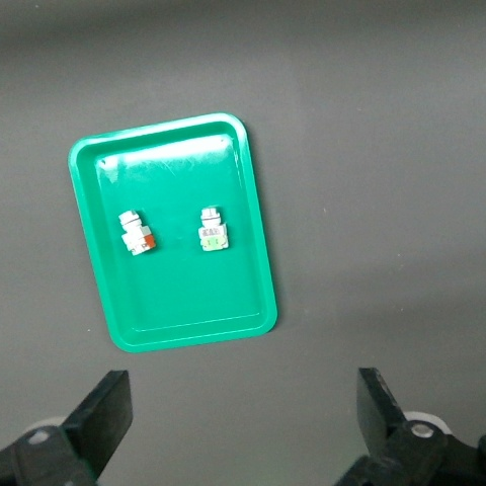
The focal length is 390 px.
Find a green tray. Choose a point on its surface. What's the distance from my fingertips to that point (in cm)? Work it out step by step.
Where the fingertips would meet: pixel (245, 395), depth ≈ 16.4 cm
Green tray: pixel (176, 294), depth ≈ 62.0 cm
Forward = object depth − fingertip depth = 62.0 − 16.4 = 45.6 cm
Right of the fingertips ≈ -13.8 cm
Down from the fingertips ≈ 1.2 cm
Total distance = √(forward² + right² + down²) = √(45.6² + (-13.8)² + 1.2²) = 47.7 cm
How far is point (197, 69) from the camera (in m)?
0.562
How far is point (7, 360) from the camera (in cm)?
65.5
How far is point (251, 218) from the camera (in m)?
0.566
